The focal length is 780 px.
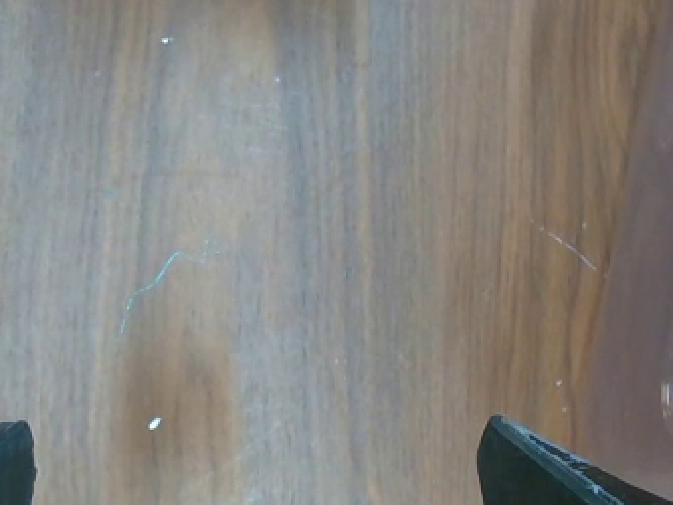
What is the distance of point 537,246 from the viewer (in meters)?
0.35

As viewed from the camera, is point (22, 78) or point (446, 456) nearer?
point (22, 78)

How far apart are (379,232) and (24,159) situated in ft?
0.47

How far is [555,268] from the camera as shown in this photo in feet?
1.15

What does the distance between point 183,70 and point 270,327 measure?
0.353 ft

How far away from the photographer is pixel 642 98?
1.214ft

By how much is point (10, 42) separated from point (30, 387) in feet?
0.43

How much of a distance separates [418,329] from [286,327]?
2.23 inches

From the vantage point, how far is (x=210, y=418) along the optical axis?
0.30 metres

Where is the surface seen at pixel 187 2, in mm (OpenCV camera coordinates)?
(-60, -98, 317)

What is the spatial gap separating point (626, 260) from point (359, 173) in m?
0.13

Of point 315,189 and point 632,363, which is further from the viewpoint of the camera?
point 632,363

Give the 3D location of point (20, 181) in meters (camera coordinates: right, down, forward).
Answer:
(-0.120, -0.027, 0.292)

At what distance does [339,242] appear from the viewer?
32.4 cm

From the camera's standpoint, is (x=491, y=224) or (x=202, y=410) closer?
(x=202, y=410)

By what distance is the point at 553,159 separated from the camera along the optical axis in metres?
0.35

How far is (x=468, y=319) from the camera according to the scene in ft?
1.10

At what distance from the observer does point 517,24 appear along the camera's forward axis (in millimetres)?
357

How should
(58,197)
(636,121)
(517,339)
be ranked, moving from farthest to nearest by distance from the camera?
(636,121) → (517,339) → (58,197)

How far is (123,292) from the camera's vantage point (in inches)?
11.73

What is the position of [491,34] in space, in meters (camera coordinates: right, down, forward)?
(0.065, -0.092, 0.353)

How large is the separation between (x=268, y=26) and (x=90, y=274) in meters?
0.12

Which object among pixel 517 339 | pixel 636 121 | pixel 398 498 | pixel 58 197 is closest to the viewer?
pixel 58 197
